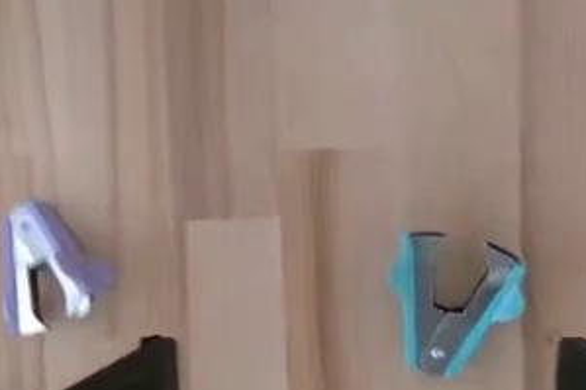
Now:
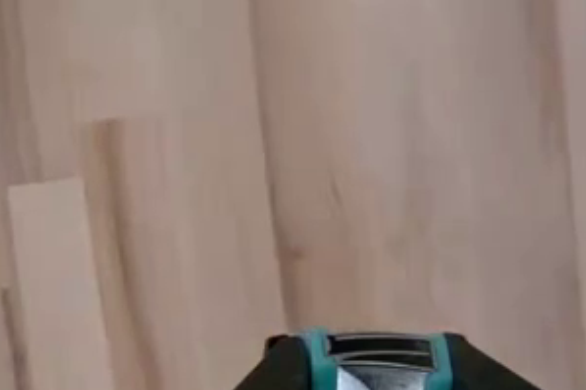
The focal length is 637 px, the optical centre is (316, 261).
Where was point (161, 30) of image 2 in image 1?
[401, 42]
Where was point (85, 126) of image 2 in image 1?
[290, 154]
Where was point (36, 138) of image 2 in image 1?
[228, 163]
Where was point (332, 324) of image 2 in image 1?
out of view
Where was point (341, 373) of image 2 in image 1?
moved
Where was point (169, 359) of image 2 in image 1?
out of view
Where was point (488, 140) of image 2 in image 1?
out of view
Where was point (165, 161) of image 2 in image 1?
[389, 206]
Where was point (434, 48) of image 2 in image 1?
out of view
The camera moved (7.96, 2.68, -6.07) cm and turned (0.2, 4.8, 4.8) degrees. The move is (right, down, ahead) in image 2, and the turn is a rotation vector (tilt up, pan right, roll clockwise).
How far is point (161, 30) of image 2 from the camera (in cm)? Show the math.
Match in image 1: (401, 42)
Lens distortion: small
Without the rotation = (401, 42) rotated by (-0.2, -4.8, -4.8) degrees = (329, 42)
Disparity in x = 329 - 161 = 168 px
Pixels from centre = 329 - 316 = 13 px
Depth = (focal length * move right - pixels from centre * move ahead) / disparity = (637 * 7.96 - 13 * (-6.07)) / 168 = (5070.52 - (-78.91)) / 168 = 5149.43 / 168 = 30.7 cm
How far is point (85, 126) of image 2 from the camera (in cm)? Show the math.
Match in image 1: (290, 154)
Lens distortion: small
Without the rotation = (290, 154) rotated by (-0.2, -4.8, -4.8) degrees = (227, 160)
Disparity in x = 227 - 85 = 142 px
Pixels from centre = 227 - 316 = -89 px
Depth = (focal length * move right - pixels from centre * move ahead) / disparity = (637 * 7.96 - (-89) * (-6.07)) / 142 = (5070.52 - 540.23) / 142 = 4530.29 / 142 = 31.9 cm
